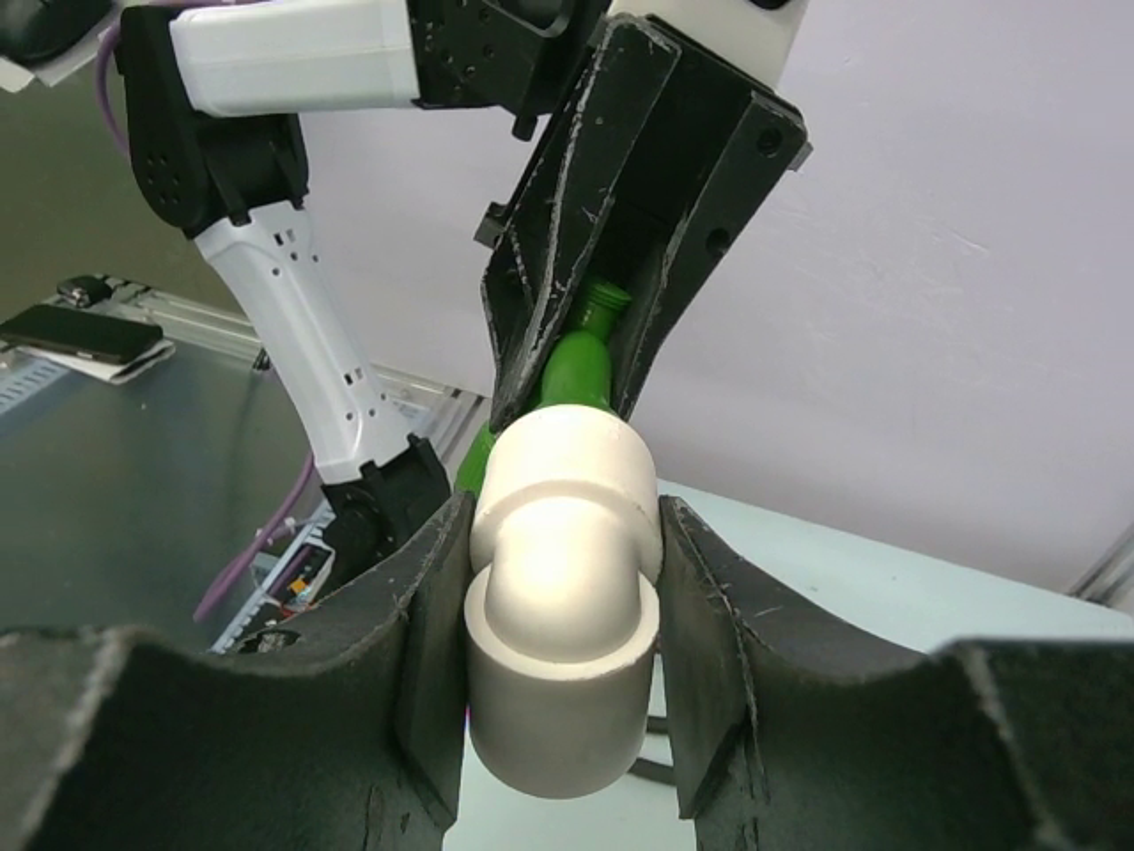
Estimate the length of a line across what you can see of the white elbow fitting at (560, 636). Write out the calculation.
Real size: about 7.4 cm
Edges: (553, 796), (571, 407)
Size in pixels = sqrt((571 - 553)^2 + (796 - 407)^2) = 389 px
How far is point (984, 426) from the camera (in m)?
0.741
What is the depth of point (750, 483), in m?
0.844
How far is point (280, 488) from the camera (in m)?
0.670
